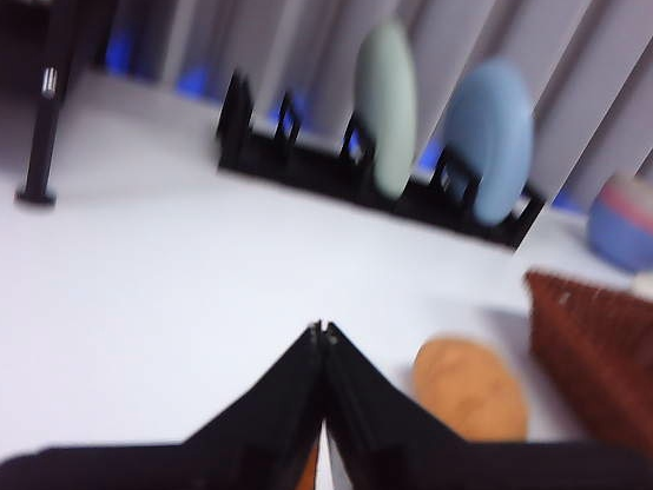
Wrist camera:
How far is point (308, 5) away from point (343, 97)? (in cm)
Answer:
Roughly 13.7 cm in a straight line.
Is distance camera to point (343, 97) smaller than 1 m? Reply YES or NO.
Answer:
YES.
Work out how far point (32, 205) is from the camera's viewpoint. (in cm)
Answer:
About 39.8 cm.
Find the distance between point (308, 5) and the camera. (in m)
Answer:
I'd estimate 0.720 m.
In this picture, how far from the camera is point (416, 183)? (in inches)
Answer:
Roughly 28.5 in from the viewpoint.
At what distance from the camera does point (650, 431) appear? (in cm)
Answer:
33.9 cm from the camera.
